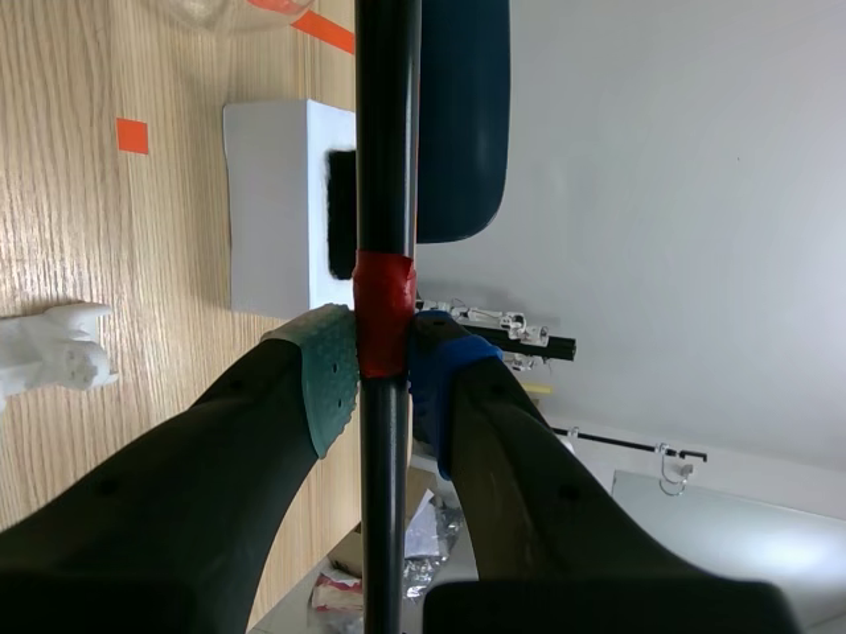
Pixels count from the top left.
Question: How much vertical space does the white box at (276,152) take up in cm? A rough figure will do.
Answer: Its top is 8 cm up.

